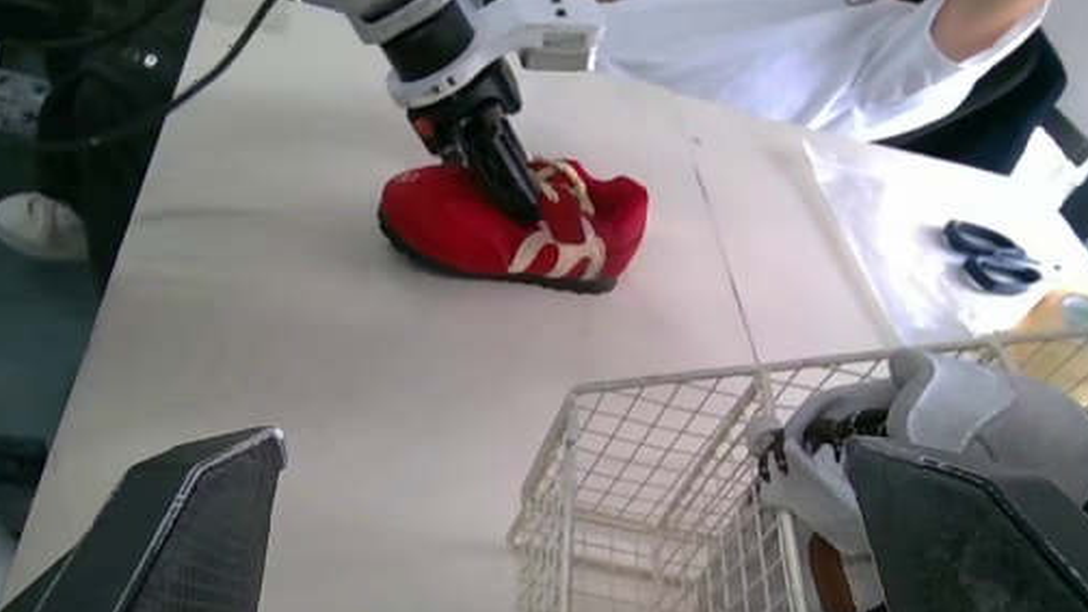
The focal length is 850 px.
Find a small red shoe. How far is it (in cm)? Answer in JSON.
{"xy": [438, 217], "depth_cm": 46.3}
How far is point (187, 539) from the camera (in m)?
0.072
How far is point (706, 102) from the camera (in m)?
0.747
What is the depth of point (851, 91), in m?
0.874
